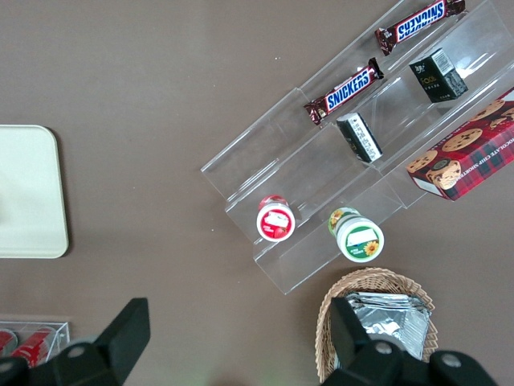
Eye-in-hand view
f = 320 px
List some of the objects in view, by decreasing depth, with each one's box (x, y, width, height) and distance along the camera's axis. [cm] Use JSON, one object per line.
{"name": "wicker basket", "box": [315, 268, 123, 115], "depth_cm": 61.6}
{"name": "clear plastic bin", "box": [202, 0, 264, 199], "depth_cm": 58.1}
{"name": "silver foil packet", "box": [345, 292, 86, 67], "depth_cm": 57.9}
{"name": "chocolate candy bar", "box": [304, 58, 80, 67], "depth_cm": 49.5}
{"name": "chocolate candy bar", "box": [337, 113, 45, 50], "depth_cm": 42.9}
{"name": "white cup with red label", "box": [256, 195, 40, 47], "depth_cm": 39.7}
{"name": "white cup with green label", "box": [328, 207, 56, 56], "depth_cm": 36.5}

